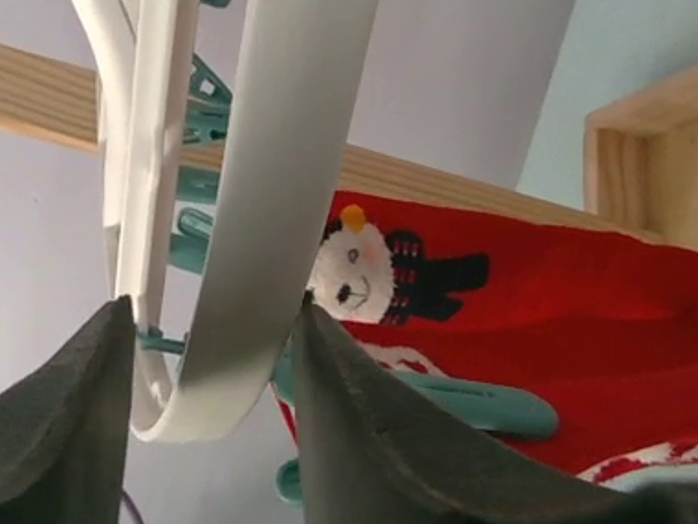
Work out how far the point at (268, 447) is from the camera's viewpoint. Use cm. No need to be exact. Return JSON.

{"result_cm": 89}

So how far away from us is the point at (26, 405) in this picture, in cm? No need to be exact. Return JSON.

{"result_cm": 9}

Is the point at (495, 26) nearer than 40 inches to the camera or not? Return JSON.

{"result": true}

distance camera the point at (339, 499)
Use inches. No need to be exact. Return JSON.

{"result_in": 4}

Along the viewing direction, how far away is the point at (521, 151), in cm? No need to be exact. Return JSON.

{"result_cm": 88}

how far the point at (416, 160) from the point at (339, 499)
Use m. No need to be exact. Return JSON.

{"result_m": 0.76}

